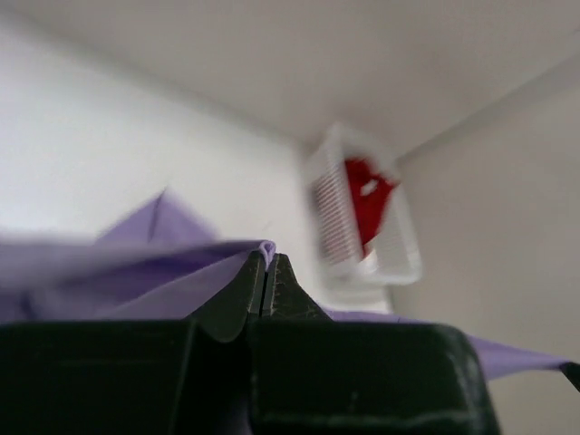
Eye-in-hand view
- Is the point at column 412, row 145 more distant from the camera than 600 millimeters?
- yes
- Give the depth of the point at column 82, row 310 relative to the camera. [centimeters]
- Roughly 41 centimeters from the viewpoint.
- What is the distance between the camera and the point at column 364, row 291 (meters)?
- It's 0.87 meters away.
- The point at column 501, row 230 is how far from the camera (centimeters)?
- I'd say 78 centimeters.
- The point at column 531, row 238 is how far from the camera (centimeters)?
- Close to 74 centimeters.
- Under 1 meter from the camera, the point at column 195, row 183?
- yes
